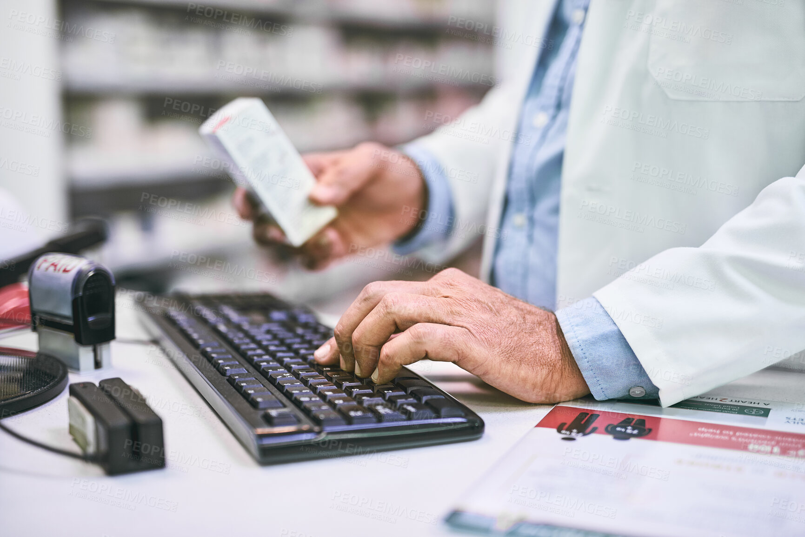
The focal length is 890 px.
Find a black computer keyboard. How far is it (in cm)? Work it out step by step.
Location: (296, 386)
Opposite edges: (143, 318), (479, 436)
Apparent size = √((479 − 143)² + (436 − 318)²) = 356 px
Real size ≈ 31.0 cm
Depth = focal length × real size ÷ apparent size = 890 × 31.0 ÷ 356 = 77.5 cm
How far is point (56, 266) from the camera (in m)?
0.875
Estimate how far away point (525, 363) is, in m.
0.813
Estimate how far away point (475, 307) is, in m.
0.835
